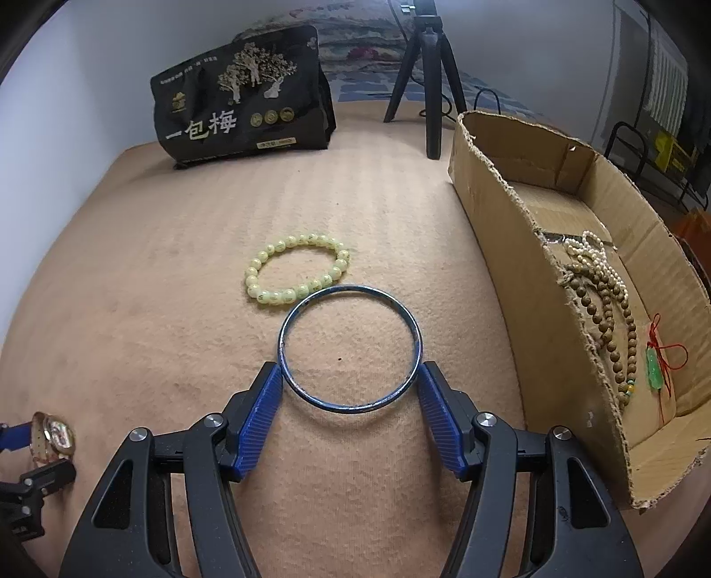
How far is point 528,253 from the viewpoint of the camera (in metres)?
0.092

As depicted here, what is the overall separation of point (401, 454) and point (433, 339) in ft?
0.191

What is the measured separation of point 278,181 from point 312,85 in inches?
4.54

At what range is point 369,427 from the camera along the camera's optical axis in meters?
0.109

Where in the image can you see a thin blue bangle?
(349, 349)

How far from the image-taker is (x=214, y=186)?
245 mm

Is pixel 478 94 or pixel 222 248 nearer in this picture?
pixel 222 248

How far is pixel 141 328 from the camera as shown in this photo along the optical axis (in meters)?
0.146

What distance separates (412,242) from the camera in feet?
0.569

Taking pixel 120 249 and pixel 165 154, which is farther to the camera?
pixel 165 154

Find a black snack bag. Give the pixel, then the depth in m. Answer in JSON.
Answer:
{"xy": [242, 106], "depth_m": 0.239}

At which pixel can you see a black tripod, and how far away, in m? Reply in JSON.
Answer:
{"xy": [429, 66], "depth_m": 0.207}

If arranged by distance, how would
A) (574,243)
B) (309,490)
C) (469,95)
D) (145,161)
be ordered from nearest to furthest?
(309,490) < (574,243) < (145,161) < (469,95)

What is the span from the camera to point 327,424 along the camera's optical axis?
111 millimetres

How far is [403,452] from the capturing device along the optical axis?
10.1cm

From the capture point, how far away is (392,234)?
17.9 centimetres

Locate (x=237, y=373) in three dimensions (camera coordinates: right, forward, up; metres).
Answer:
(-0.058, 0.127, -0.039)

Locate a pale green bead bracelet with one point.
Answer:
(295, 269)

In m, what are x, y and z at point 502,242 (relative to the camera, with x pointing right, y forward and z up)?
(0.077, 0.120, 0.027)

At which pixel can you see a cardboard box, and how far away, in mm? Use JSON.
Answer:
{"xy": [502, 200], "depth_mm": 108}

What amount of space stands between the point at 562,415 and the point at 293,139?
1.062 ft

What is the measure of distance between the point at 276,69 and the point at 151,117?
1.746 ft
